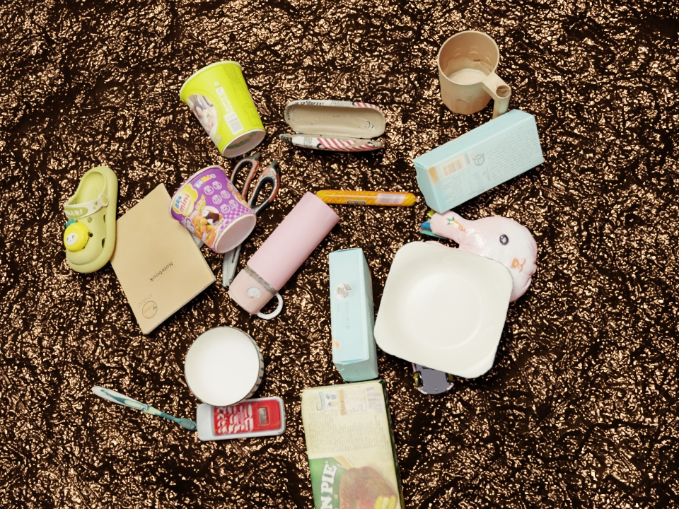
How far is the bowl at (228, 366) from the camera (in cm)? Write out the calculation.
Edges: (224, 326), (224, 406)
Actual size across the view ~ 11.8 cm
Apparent size = 406 - 326 = 80 px
Focal length ~ 650 px
Distance = focal length * actual size / apparent size = 650 * 11.8 / 80 = 95.9 cm
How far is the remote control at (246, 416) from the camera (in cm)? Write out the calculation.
Edges: (196, 422), (285, 414)
Actual size across the view ~ 13.3 cm
Apparent size = sqrt((285 - 196)**2 + (422 - 414)**2) = 89 px
Distance = focal length * actual size / apparent size = 650 * 13.3 / 89 = 97.1 cm
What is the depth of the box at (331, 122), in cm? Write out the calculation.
Edges: (285, 121), (385, 129)
Actual size across the view ~ 15.5 cm
Apparent size = sqrt((385 - 285)**2 + (129 - 121)**2) = 100 px
Distance = focal length * actual size / apparent size = 650 * 15.5 / 100 = 100.8 cm
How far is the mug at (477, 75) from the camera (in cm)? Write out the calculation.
Edges: (471, 30), (471, 114)
Actual size across the view ~ 12.2 cm
Apparent size = 114 - 30 = 84 px
Distance = focal length * actual size / apparent size = 650 * 12.2 / 84 = 94.4 cm
